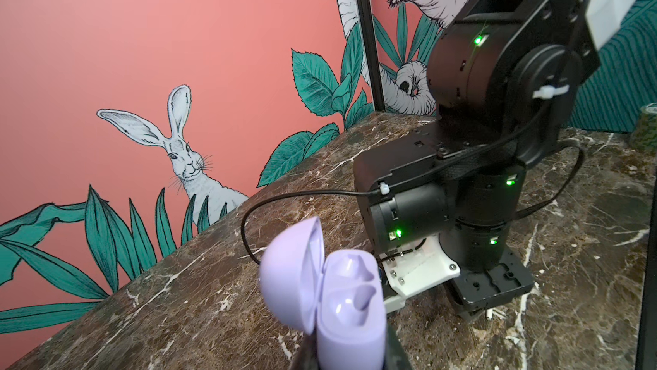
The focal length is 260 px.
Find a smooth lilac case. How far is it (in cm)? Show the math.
Location: (327, 308)
Endpoints: (300, 330), (378, 271)
Apparent span = √((378 - 300)² + (330 - 271)²) = 98 px
Physical span ≈ 2.8 cm
Depth = focal length · physical span / apparent span = 260 · 2.8 / 98 = 7.4 cm
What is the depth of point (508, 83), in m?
0.142
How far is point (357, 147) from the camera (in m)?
0.766
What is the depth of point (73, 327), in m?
0.475
